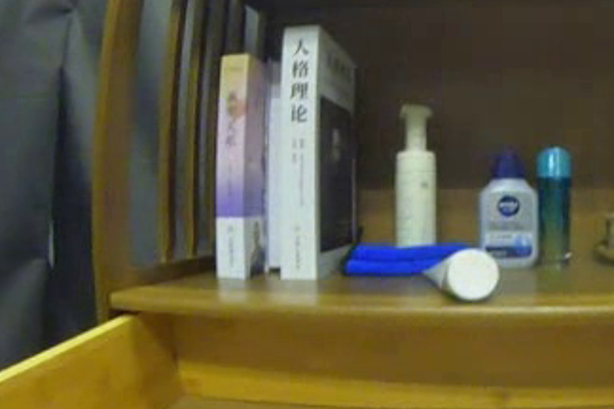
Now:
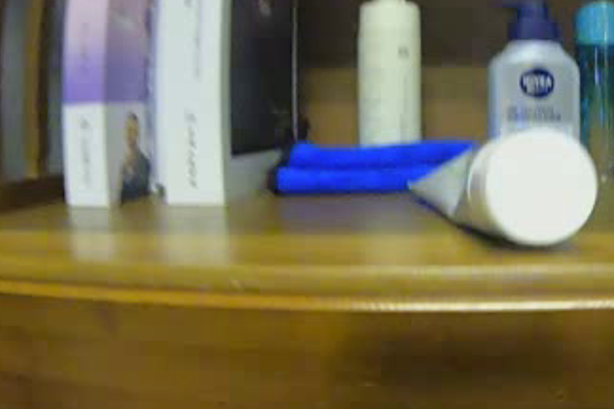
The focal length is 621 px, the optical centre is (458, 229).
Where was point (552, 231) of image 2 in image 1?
[480, 293]
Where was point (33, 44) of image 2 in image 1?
[193, 173]
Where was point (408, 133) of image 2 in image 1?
[427, 238]
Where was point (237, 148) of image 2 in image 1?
[323, 247]
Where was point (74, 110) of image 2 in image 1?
[224, 220]
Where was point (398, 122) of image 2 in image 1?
[421, 231]
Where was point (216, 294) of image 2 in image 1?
[332, 316]
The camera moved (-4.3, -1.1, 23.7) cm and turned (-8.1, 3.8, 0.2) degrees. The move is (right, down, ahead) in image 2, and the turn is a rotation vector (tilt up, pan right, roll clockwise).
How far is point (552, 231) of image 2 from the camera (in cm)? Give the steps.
Same point in image 1: (480, 293)
Lens distortion: too large to triangulate
Estimated depth ≈ 19.3 cm
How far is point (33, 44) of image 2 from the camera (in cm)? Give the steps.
Same point in image 1: (193, 173)
Lens distortion: too large to triangulate
Estimated depth ≈ 29.4 cm
